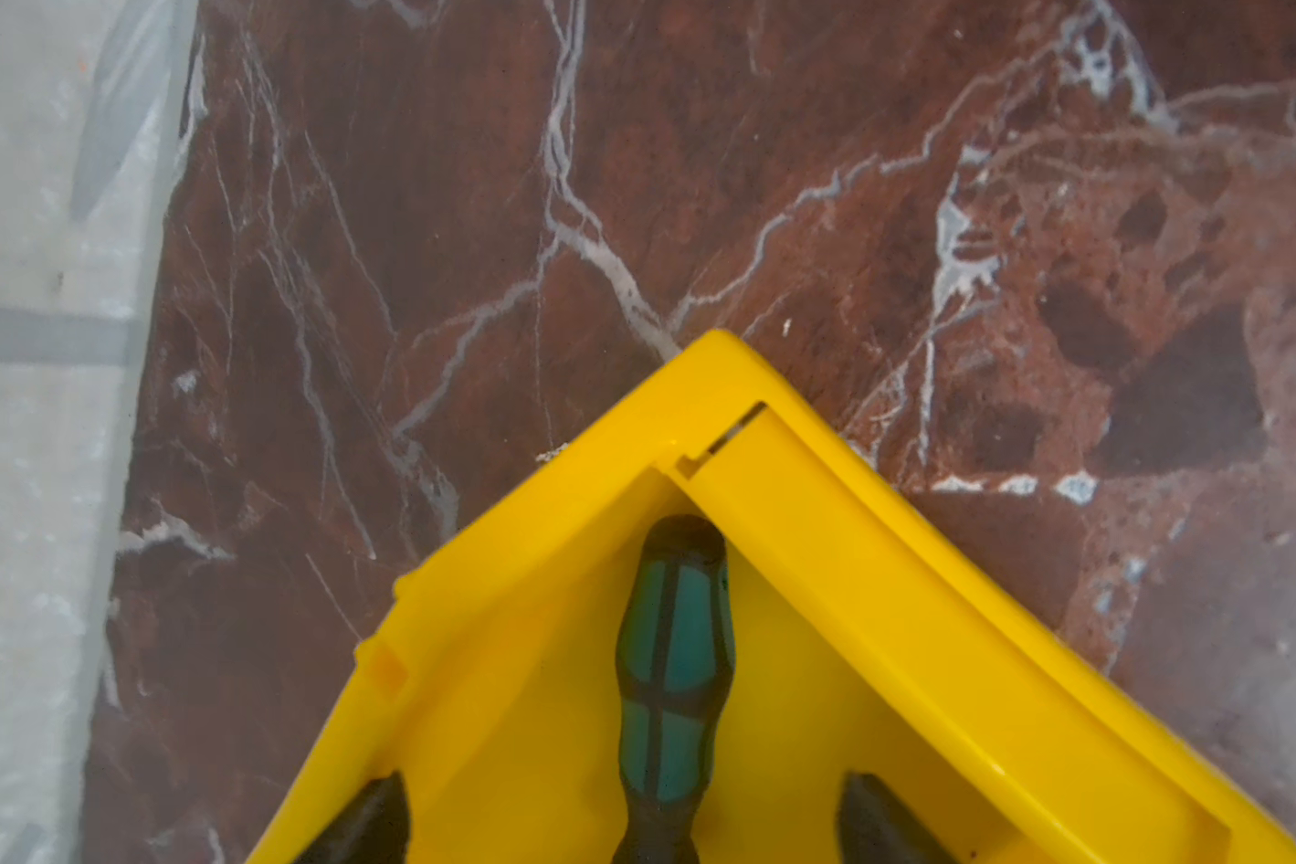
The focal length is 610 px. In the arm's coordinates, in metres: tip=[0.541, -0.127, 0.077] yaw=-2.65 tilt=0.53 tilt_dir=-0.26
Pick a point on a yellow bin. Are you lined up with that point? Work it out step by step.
Yellow bin: pixel (936, 599)
Where the gripper would land: (722, 652)
Offset right in the picture ≈ 0.043 m
Offset up in the picture ≈ 0.031 m
Picture right, in the arm's axes = (cos(yaw), sin(yaw)) = (cos(-2.65), sin(-2.65)) = (-0.882, -0.472)
Picture up, in the arm's axes = (-sin(yaw), cos(yaw)) = (0.472, -0.882)
Move = offset right × picture right + offset up × picture up = 0.043 × (-0.882, -0.472) + 0.031 × (0.472, -0.882) = (-0.023, -0.048) m
New position = tip + move = (0.541, -0.127) + (-0.023, -0.048) = (0.518, -0.175) m
Distance to move = √((-0.023)² + (-0.048)²) = 0.053 m
Lined up (within 0.02 m)? 0.053 ≥ 0.02, so no
